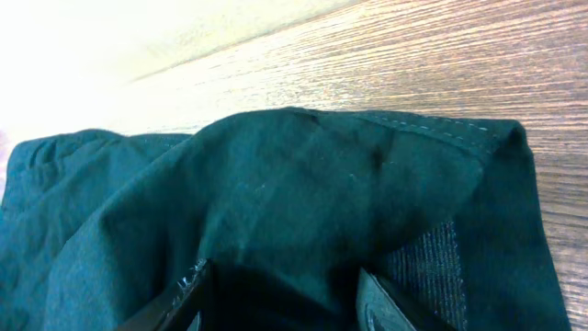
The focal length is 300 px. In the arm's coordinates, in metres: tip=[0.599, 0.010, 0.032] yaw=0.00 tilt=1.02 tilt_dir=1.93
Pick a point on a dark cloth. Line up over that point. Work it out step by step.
Dark cloth: pixel (300, 194)
Where the gripper would land: (290, 274)
Offset right in the picture ≈ 0.007 m
Offset up in the picture ≈ 0.024 m
Picture right, in the arm's axes = (cos(yaw), sin(yaw)) = (cos(0.00), sin(0.00)) = (1.000, 0.000)
Picture up, in the arm's axes = (-sin(yaw), cos(yaw)) = (0.000, 1.000)
Move = offset right * picture right + offset up * picture up = 0.007 * (1.000, 0.000) + 0.024 * (0.000, 1.000) = (0.007, 0.024) m
Goal = tip + move = (0.599, 0.010) + (0.007, 0.024) = (0.606, 0.034) m
Distance to move = sqrt(0.007^2 + 0.024^2) = 0.025 m
Lined up to begin with (within 0.02 m)? 0.025 >= 0.02, so no
